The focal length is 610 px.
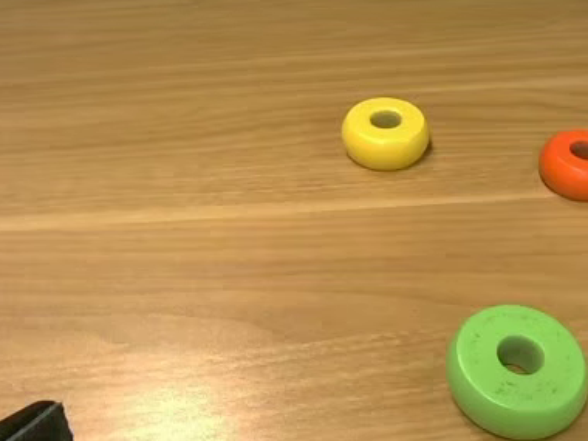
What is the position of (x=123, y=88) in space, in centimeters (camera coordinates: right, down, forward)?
(-11.1, -8.6, 40.9)

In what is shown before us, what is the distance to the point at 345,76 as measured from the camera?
0.405 meters

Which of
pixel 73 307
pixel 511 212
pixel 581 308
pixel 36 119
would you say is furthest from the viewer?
pixel 36 119

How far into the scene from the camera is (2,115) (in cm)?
39.3

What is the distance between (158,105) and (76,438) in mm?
222

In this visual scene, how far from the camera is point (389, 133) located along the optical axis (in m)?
0.321

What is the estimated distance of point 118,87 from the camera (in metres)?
0.411

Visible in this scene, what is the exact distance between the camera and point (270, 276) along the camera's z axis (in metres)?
0.281

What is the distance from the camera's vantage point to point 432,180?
32.3cm

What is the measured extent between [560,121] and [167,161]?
23.4 cm

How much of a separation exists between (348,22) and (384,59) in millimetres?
61

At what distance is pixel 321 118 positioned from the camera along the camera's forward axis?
37.1 cm

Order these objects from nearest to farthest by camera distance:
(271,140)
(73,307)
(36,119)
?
(73,307) < (271,140) < (36,119)

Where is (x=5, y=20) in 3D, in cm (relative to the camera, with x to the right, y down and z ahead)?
(-22.2, -15.5, 49.1)

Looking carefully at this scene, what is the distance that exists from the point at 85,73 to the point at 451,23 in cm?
26.7

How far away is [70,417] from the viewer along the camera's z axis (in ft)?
0.775

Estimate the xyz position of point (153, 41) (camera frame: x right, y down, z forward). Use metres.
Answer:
(-0.101, -0.131, 0.454)

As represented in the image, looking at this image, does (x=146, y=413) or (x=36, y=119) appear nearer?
(x=146, y=413)

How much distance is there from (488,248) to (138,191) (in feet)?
0.603

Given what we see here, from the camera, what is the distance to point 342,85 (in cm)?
39.7

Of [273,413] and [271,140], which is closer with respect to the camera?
[273,413]

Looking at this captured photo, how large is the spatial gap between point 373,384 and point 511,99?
0.226 metres

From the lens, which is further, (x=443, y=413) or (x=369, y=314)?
(x=369, y=314)
